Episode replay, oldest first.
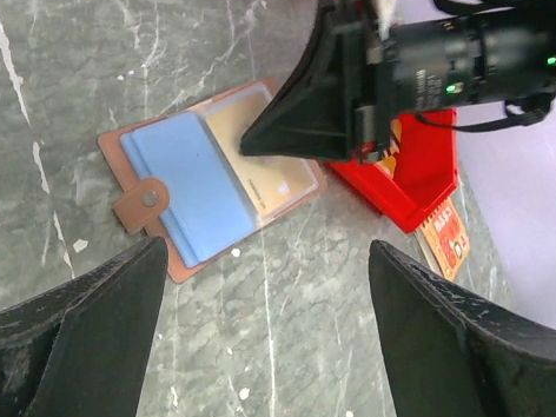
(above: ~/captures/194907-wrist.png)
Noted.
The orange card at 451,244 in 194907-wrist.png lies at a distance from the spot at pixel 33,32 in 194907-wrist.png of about 480 millimeters.
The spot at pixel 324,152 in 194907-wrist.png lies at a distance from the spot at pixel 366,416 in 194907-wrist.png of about 220 millimeters.
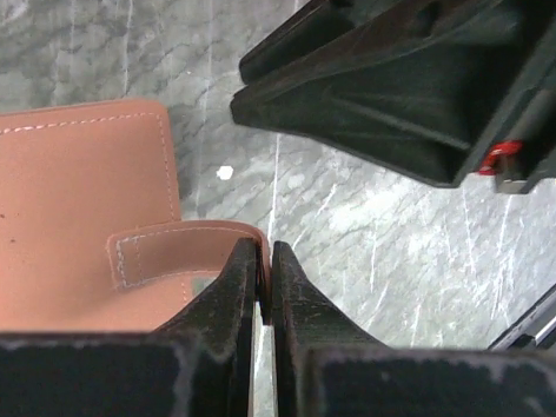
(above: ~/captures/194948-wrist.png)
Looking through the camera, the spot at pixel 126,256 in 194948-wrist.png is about 157 millimeters away.
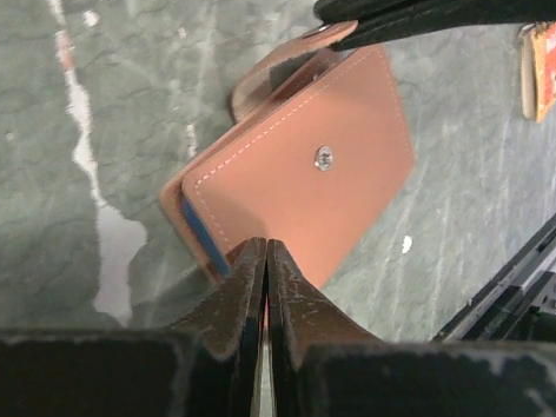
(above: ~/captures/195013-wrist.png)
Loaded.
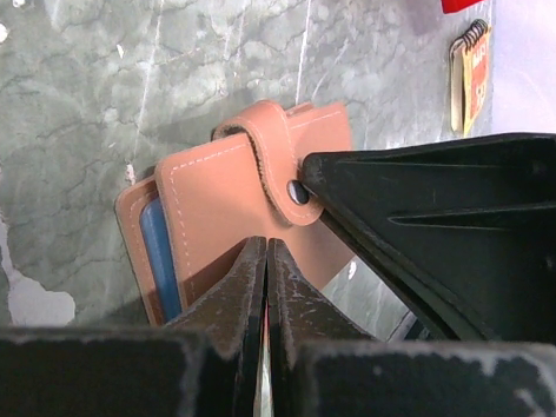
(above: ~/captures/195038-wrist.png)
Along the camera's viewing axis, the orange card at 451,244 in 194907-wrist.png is 556 millimeters out.
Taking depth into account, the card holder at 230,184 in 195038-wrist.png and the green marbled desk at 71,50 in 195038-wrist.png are 56 millimeters apart.
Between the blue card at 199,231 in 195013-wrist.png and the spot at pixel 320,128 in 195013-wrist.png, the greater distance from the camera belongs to the spot at pixel 320,128 in 195013-wrist.png.
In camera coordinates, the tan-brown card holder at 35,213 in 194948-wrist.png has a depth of 140 millimeters.
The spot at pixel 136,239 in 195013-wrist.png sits 143 millimeters from the camera.
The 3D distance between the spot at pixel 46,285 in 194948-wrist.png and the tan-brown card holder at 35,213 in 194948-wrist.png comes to 24 millimeters.
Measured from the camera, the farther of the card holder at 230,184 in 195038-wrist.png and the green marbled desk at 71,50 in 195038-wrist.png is the card holder.
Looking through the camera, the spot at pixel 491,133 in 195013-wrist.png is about 349 millimeters away.
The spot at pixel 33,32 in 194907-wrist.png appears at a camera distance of 275 millimeters.
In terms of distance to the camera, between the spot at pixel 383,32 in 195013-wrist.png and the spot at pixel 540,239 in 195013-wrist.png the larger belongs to the spot at pixel 540,239 in 195013-wrist.png.
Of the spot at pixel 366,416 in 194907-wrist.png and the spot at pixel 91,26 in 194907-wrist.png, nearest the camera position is the spot at pixel 91,26 in 194907-wrist.png.
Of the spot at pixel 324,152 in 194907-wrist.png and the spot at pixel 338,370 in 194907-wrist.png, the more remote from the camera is the spot at pixel 338,370 in 194907-wrist.png.
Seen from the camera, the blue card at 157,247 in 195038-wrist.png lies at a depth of 125 millimeters.
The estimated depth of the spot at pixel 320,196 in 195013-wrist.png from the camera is 175 millimeters.
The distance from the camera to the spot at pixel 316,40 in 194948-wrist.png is 140 millimeters.
